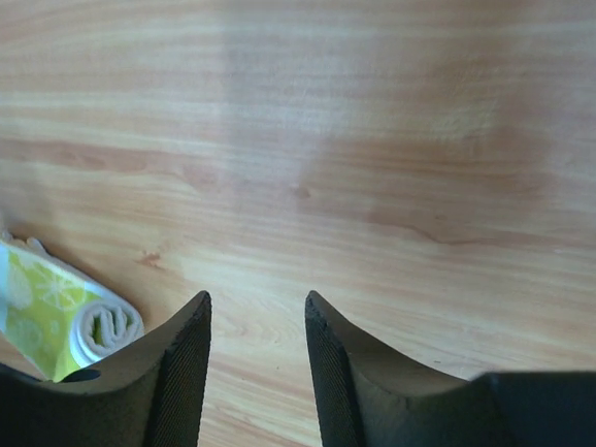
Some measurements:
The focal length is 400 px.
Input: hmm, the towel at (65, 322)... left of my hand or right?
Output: left
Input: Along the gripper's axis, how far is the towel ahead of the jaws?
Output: 6.2 centimeters
